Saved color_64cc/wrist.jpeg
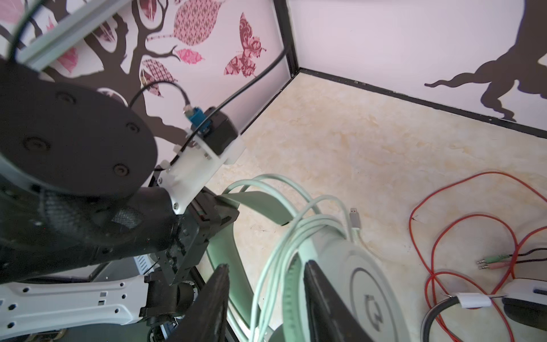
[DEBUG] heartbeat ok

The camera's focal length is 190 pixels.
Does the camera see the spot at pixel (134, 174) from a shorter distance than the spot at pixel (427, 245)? yes
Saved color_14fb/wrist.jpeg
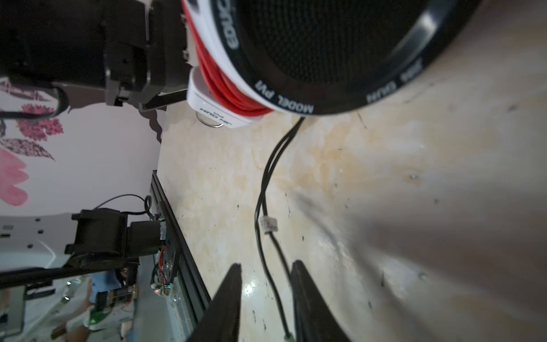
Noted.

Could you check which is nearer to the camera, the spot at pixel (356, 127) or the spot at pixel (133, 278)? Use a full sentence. Between the spot at pixel (356, 127) and the spot at pixel (133, 278), the one that comes first in depth is the spot at pixel (356, 127).
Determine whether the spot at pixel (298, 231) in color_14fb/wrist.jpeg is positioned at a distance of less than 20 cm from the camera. yes
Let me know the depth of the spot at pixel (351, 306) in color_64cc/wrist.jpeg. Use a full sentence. The distance from the camera to the spot at pixel (351, 306) in color_64cc/wrist.jpeg is 11.8 cm.
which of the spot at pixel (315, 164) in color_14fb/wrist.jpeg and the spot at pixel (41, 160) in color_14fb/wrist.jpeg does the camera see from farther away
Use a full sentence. Seen from the camera, of the spot at pixel (315, 164) in color_14fb/wrist.jpeg and the spot at pixel (41, 160) in color_14fb/wrist.jpeg the further one is the spot at pixel (41, 160) in color_14fb/wrist.jpeg.
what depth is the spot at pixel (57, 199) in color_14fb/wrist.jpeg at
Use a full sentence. The z-distance from the camera to the spot at pixel (57, 199) in color_14fb/wrist.jpeg is 53.0 cm.
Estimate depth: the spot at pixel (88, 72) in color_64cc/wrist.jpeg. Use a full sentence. Along the camera's viewing axis, the spot at pixel (88, 72) in color_64cc/wrist.jpeg is 41.5 cm out.
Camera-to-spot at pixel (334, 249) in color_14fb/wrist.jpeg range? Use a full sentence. The spot at pixel (334, 249) in color_14fb/wrist.jpeg appears at a camera distance of 11.3 cm.
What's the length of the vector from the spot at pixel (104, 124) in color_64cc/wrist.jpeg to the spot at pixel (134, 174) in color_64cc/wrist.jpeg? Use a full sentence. Going straight from the spot at pixel (104, 124) in color_64cc/wrist.jpeg to the spot at pixel (134, 174) in color_64cc/wrist.jpeg covers 2.7 cm.
